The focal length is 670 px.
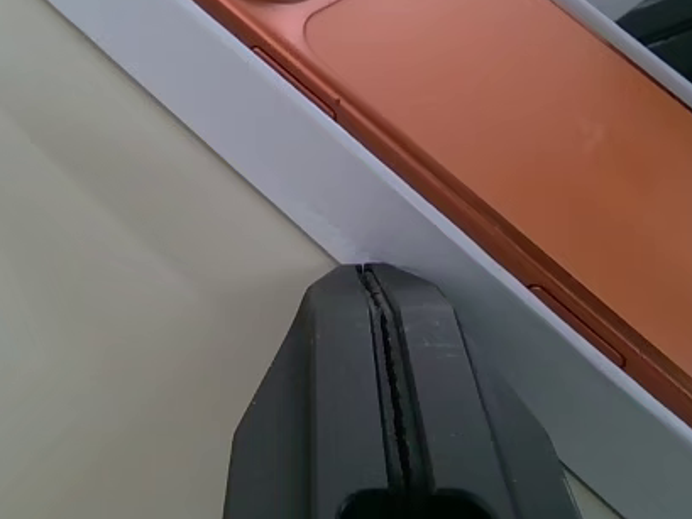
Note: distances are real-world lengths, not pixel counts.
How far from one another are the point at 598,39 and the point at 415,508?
11.4 cm

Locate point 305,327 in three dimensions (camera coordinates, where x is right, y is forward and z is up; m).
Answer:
(-0.005, 0.076, -0.008)

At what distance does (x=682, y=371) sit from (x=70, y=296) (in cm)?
8.2

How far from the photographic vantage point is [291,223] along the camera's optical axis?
0.106 m

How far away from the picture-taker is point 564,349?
3.43 inches

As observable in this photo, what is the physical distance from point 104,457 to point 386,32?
7.5cm

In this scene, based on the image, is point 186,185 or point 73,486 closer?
point 73,486

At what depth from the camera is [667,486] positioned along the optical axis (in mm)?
92

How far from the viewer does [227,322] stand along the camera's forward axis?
96 millimetres

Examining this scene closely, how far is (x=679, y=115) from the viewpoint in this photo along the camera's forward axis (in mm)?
135

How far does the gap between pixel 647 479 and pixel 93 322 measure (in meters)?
0.077

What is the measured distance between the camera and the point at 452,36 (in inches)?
4.53

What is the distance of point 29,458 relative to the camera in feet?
0.249

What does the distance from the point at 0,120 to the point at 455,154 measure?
69 millimetres

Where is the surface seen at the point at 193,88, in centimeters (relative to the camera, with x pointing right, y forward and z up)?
(-2.3, 9.7, 2.6)

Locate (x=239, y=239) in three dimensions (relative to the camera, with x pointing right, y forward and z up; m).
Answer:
(-0.016, 0.103, 0.003)

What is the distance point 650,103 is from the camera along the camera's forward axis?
0.436ft

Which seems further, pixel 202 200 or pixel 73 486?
pixel 202 200

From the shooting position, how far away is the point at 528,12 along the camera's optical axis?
133 mm

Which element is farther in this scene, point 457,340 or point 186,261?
point 186,261
